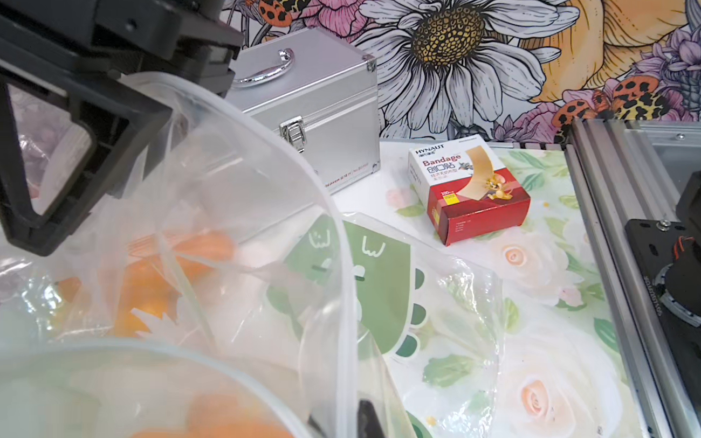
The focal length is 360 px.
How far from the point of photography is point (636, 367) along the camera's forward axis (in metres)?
0.34

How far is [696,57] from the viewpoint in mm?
507

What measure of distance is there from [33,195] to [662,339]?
0.49m

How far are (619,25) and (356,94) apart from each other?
0.37m

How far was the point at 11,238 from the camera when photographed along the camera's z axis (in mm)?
140

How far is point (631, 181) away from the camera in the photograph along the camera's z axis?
495 mm

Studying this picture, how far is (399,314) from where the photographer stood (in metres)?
0.38

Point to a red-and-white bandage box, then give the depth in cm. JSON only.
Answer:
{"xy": [472, 192], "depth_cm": 44.8}

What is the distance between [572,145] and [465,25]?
0.24m

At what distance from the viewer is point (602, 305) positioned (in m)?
0.39

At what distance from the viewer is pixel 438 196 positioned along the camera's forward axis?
0.45 m

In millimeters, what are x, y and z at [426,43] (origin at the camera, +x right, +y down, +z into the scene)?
(116, -253, 559)

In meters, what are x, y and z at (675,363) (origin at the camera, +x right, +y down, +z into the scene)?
(0.301, 0.126, 0.340)

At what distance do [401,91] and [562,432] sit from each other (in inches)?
19.41

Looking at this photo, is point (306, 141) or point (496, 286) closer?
point (496, 286)

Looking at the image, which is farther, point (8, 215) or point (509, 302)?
point (509, 302)

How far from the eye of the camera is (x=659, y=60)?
0.52 meters
